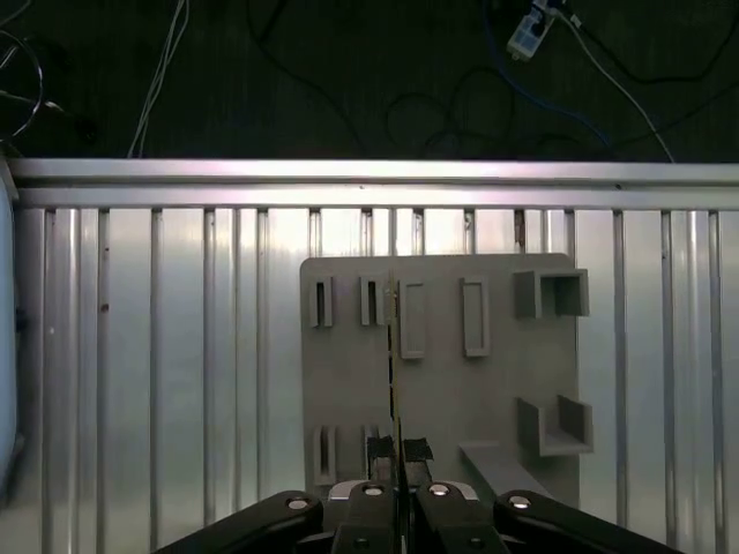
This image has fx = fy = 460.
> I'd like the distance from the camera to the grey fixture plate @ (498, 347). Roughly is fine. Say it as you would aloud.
Fourteen inches
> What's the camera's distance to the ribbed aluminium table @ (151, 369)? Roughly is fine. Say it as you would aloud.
Thirteen inches
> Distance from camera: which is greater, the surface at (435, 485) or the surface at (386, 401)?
The surface at (386, 401)
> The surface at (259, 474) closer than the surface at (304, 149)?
Yes
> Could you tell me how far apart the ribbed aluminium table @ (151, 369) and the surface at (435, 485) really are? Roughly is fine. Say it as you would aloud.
Eleven inches
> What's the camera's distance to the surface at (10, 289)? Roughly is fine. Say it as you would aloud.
Twelve inches
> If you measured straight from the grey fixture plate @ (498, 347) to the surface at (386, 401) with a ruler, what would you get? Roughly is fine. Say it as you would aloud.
Four inches
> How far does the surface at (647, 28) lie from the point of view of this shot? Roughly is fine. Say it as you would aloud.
Forty-nine inches
